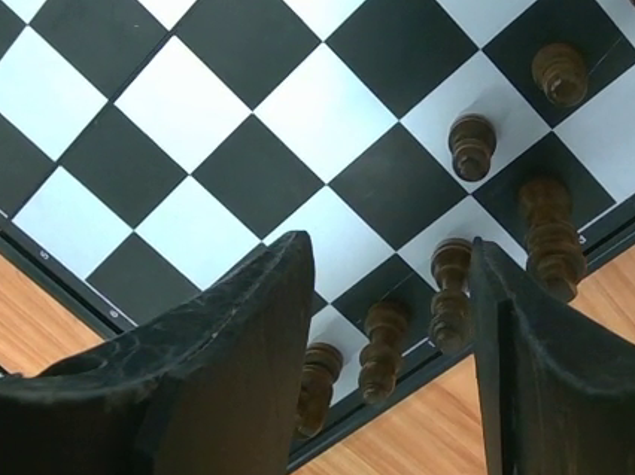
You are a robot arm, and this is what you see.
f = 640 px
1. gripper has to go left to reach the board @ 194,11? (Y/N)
Y
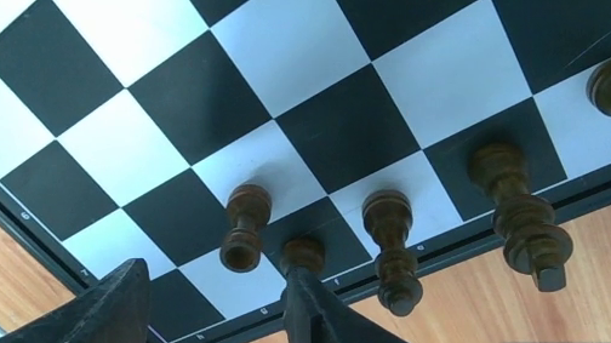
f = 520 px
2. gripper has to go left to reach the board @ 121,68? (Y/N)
Y
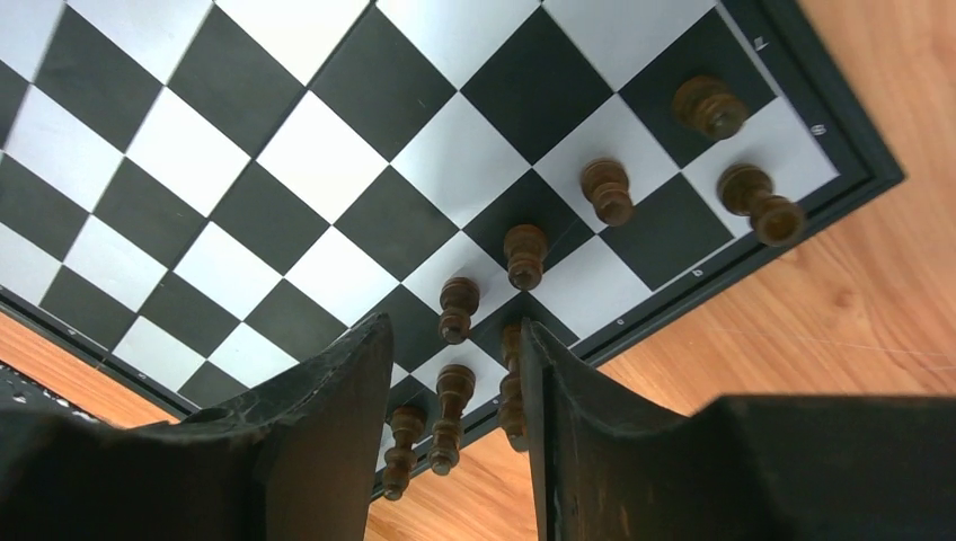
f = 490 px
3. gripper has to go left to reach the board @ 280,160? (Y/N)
Y
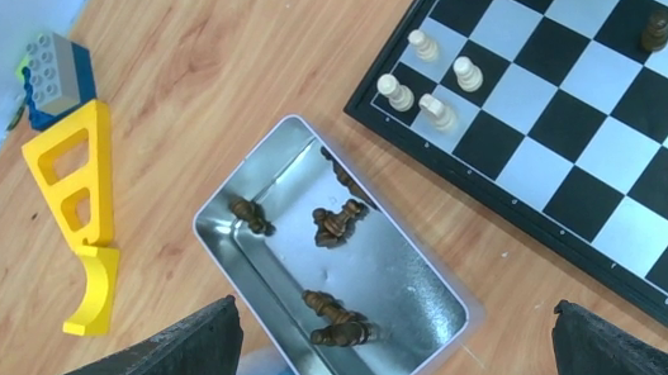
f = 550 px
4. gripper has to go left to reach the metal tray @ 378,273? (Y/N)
Y
